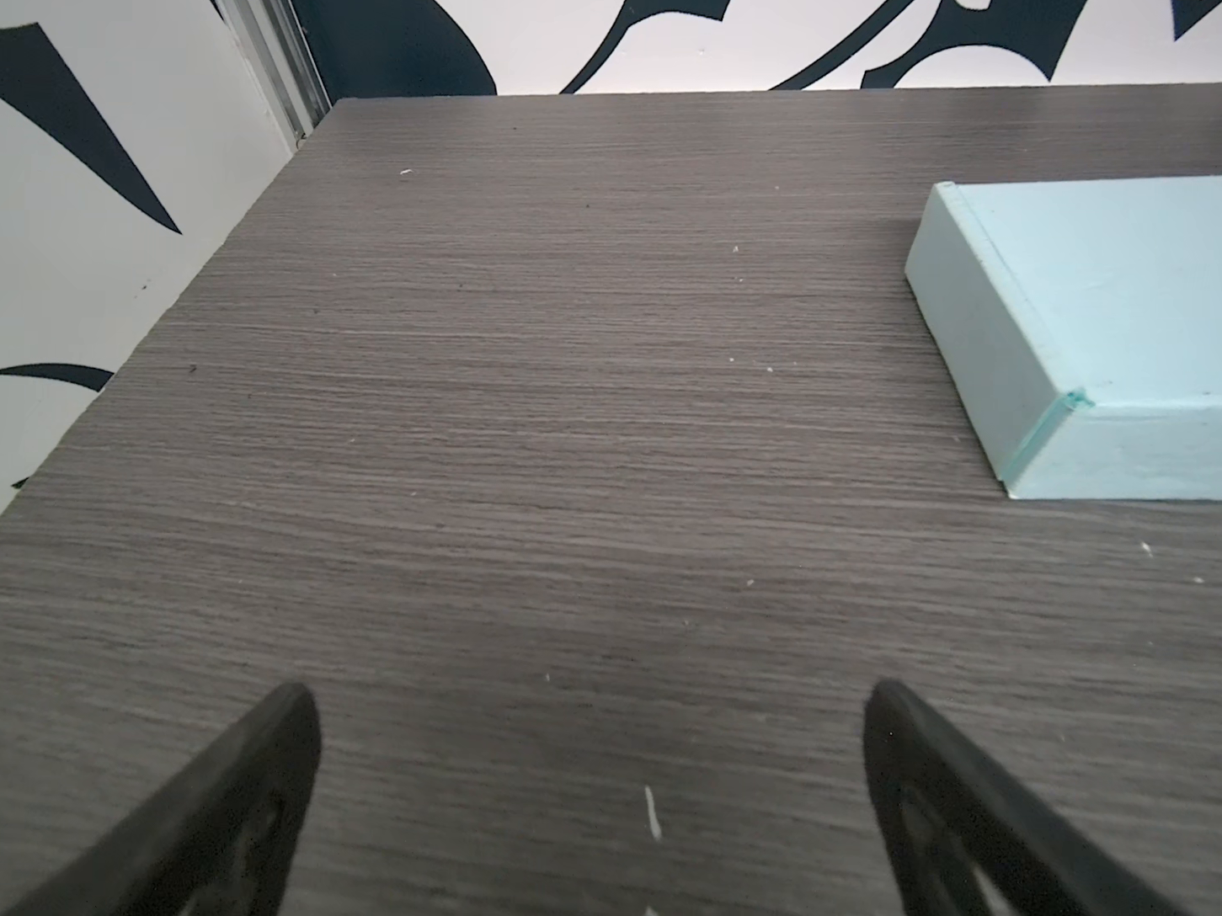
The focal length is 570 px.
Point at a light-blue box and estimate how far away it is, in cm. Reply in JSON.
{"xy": [1149, 318], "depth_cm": 16.7}
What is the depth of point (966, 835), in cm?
7.0
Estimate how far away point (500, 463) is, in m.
0.207
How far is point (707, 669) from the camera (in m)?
0.158
